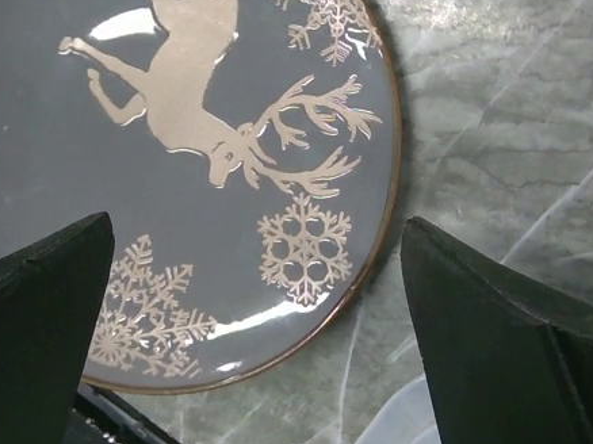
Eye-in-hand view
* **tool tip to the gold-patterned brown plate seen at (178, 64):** 0.107 m
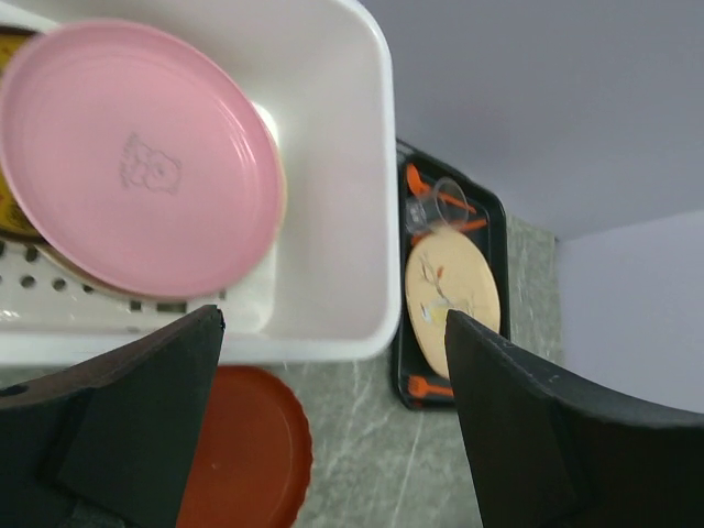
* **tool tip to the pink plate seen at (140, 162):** 0.245 m
